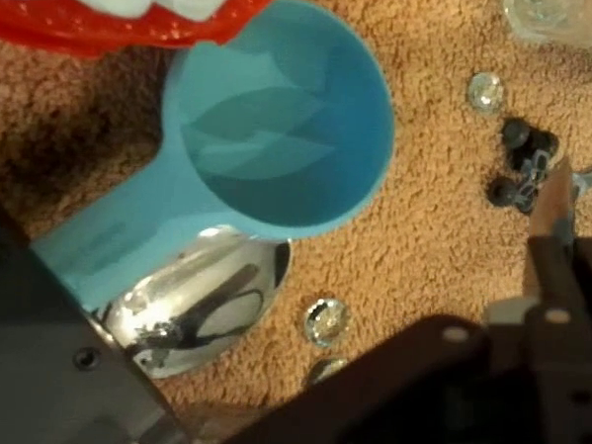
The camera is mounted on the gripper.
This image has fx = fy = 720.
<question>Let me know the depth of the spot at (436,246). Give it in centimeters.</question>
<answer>28.8</answer>
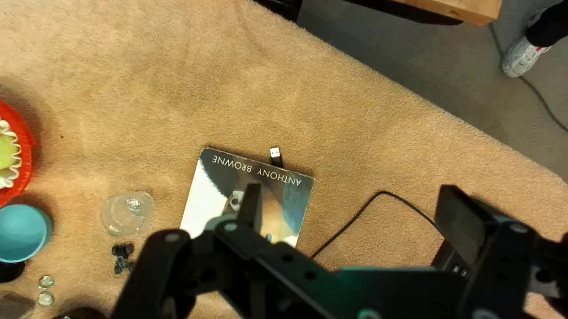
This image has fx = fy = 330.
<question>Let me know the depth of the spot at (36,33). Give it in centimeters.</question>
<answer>42.1</answer>
